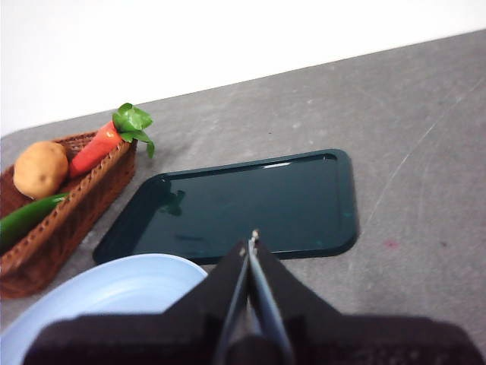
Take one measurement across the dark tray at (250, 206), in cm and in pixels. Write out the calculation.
Actual size ≈ 27.3 cm
Edges: (108, 230), (356, 199)
Size in pixels = √((356 − 108)² + (230 − 199)²) = 250 px
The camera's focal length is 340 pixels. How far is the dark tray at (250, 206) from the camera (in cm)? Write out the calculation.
Distance = focal length × actual size ÷ size in pixels = 340 × 27.3 ÷ 250 = 37.1 cm
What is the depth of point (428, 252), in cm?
25.9
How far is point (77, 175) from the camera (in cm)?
50.5
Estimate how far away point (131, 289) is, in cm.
31.5
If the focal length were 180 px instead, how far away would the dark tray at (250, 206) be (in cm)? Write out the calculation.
Distance = focal length × actual size ÷ size in pixels = 180 × 27.3 ÷ 250 = 19.7 cm
